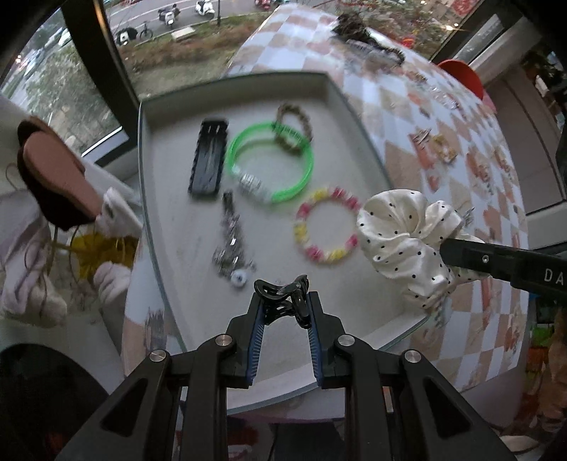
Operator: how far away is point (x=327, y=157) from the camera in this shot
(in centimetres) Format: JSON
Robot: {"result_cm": 21.2}
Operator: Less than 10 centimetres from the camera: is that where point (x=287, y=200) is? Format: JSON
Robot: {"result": false}
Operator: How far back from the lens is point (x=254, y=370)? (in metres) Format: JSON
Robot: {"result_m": 0.074}
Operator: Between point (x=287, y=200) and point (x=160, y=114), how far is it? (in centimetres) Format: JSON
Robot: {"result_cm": 16.7}
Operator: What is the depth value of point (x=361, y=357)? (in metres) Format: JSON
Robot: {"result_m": 0.068}
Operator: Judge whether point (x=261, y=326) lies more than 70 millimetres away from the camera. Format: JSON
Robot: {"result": true}
